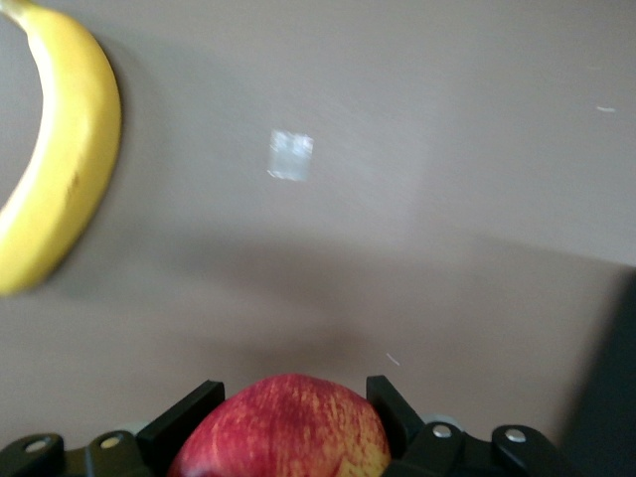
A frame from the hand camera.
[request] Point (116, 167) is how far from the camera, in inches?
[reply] ~10.3 in.
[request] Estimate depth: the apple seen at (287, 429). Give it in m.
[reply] ~0.096 m.
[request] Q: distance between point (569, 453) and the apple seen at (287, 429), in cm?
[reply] ~28.7 cm.
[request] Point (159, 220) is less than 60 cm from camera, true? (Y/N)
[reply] Y.
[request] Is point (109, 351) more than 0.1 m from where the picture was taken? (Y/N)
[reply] Y.
